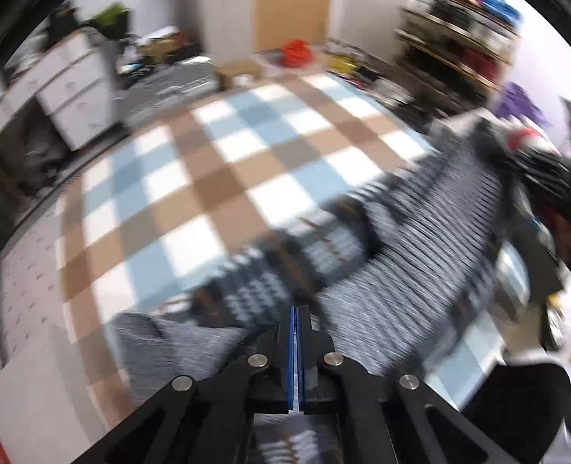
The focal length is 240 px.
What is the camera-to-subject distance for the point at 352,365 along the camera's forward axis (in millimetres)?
70

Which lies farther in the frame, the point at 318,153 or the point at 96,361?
the point at 318,153

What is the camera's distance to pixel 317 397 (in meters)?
0.061

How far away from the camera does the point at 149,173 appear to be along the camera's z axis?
0.314 m

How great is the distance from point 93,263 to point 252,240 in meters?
0.216

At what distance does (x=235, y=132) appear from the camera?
35.7 centimetres

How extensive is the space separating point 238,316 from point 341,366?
12.0 cm

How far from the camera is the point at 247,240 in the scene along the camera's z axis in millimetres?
260

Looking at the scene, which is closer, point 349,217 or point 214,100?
point 349,217

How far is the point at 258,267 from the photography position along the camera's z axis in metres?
0.191

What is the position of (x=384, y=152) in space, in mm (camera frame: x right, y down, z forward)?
(155, -129, 348)

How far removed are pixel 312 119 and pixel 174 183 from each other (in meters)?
0.242

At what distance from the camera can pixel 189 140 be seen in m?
0.349

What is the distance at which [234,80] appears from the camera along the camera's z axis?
1052 mm

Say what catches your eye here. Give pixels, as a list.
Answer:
- blurred knit (423, 267)

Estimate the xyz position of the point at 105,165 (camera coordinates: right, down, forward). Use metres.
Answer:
(-0.317, -0.126, 0.329)

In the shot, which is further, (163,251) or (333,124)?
(333,124)

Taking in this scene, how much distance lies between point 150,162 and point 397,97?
1344 mm
